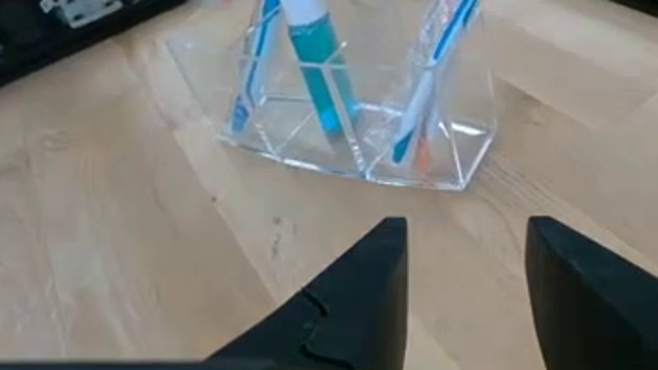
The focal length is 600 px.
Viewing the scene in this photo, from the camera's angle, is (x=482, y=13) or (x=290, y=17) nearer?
(x=290, y=17)

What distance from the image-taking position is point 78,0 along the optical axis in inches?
23.24

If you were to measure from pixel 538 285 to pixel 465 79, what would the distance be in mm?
304

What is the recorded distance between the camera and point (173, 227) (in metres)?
0.361

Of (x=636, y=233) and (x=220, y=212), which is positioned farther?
(x=220, y=212)

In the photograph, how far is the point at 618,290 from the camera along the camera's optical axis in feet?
0.237

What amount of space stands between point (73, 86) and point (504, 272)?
41.9 cm

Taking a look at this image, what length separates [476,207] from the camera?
0.301 meters

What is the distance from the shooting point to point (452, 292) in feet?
0.884

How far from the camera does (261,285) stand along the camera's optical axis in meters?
0.308

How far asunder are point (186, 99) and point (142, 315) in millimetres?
196

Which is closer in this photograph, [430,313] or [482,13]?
[430,313]

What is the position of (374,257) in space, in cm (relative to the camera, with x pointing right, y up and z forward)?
(0.7, -1.0, 8.7)

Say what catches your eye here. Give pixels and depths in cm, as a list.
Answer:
- small blue tube [313,51]: 33.3 cm

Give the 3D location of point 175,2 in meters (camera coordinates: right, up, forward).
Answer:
(-0.149, 0.181, 0.604)

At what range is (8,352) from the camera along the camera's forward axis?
0.328 metres

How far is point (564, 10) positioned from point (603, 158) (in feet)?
0.529

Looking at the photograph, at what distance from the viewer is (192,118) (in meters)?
0.445
